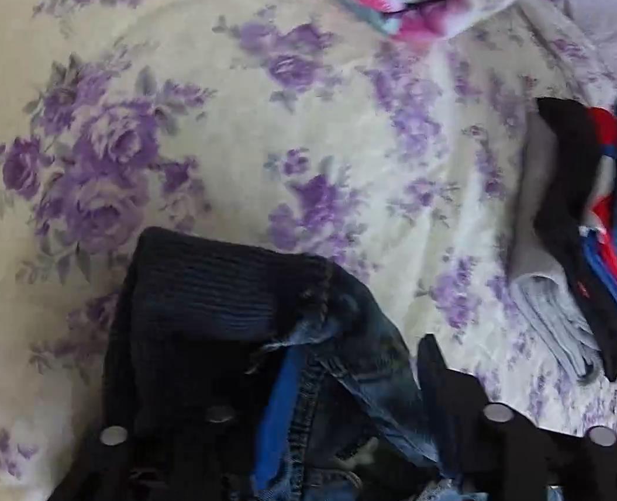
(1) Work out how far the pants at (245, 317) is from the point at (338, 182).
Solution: Approx. 78 mm.
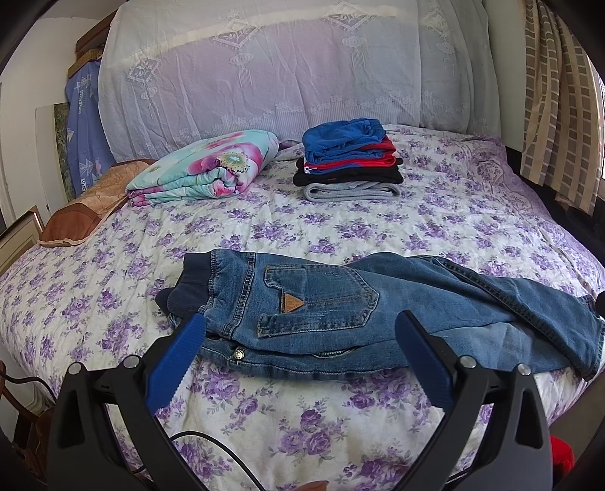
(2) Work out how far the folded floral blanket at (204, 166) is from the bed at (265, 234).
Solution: Approx. 297 mm.
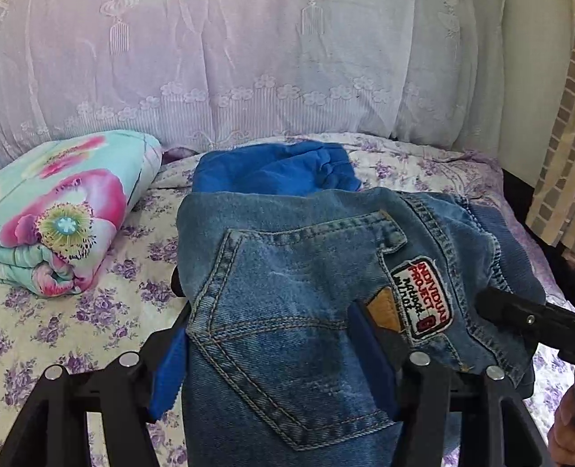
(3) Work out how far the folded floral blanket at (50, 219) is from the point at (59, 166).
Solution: Approx. 199 mm.
